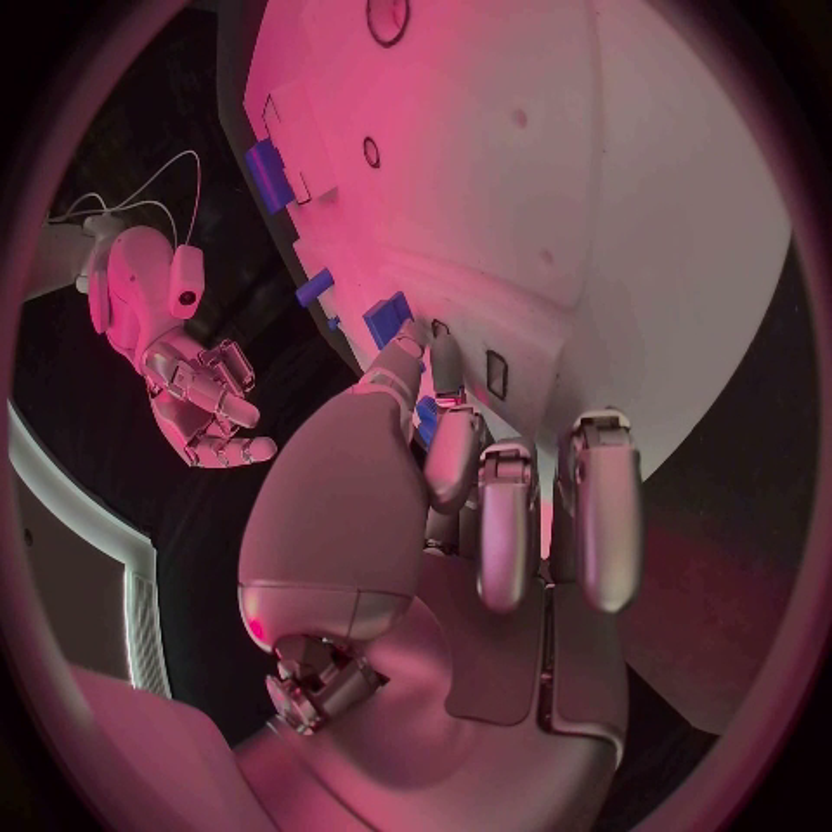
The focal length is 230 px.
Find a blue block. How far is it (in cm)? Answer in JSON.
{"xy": [385, 319], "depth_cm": 13.0}
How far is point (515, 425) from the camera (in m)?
0.12
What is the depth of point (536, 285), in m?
0.06
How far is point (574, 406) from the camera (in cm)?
8.1
